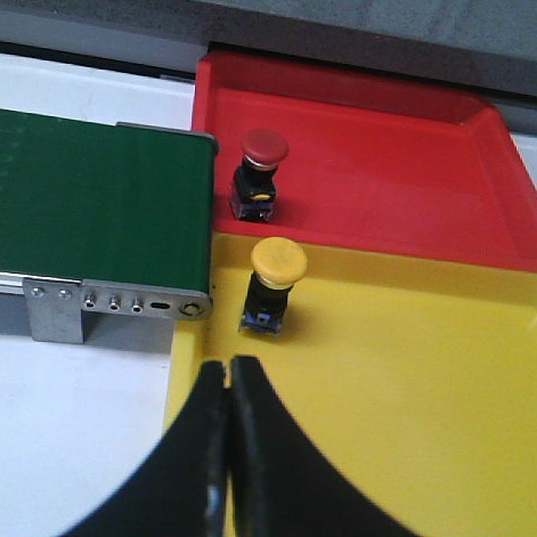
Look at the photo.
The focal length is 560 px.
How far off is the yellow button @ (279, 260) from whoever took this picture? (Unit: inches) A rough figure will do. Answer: Around 14 inches.
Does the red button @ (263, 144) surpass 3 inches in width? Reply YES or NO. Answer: NO.
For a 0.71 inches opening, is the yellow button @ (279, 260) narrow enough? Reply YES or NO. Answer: NO.
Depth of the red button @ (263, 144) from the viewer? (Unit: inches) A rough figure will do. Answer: Around 17 inches.
